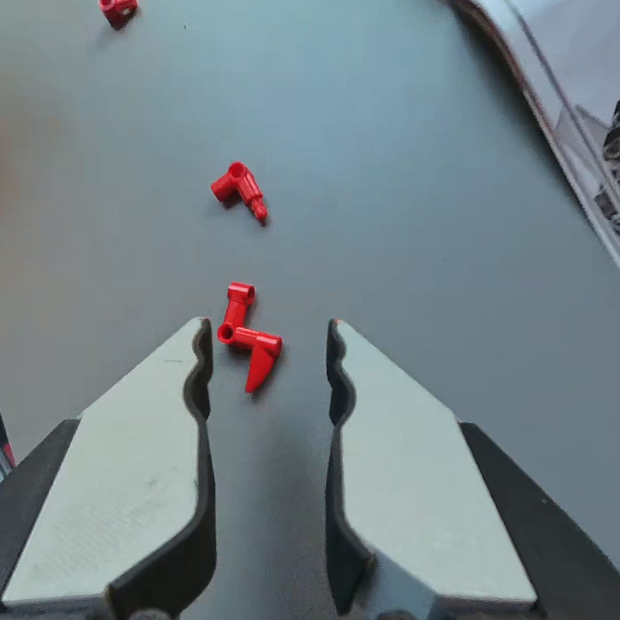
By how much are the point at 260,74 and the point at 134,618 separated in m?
0.19

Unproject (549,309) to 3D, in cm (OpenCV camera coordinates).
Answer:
(7.2, 0.2, 15.4)

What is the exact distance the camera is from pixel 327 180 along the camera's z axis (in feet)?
0.59

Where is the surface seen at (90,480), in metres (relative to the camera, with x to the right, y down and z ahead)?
(-0.038, 0.029, 0.074)

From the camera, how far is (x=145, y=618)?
0.05 metres

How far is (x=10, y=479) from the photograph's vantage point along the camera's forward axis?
0.238 feet

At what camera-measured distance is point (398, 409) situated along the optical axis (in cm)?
9.8

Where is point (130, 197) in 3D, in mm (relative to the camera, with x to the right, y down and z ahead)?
(-78, -46, 203)

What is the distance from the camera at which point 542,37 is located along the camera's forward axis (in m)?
0.15

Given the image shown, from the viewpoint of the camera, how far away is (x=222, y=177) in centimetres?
18.5

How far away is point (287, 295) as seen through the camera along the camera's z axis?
17.7cm

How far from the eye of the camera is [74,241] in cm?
20.7

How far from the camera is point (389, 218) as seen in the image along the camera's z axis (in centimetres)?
17.3
